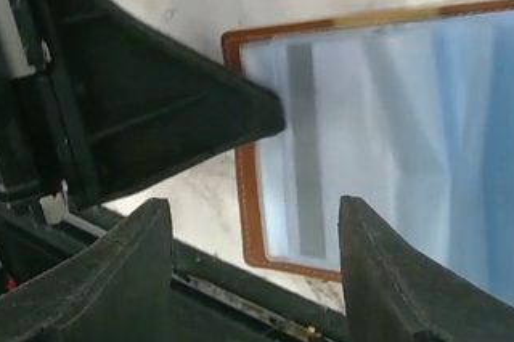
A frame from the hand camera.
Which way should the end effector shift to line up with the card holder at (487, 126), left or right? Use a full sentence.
Compared with the jaws, the card holder at (487, 126) is off to the right.

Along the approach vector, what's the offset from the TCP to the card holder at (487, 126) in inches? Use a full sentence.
Along the tool axis, the card holder at (487, 126) sits beyond the tool tip by 1.8 inches.

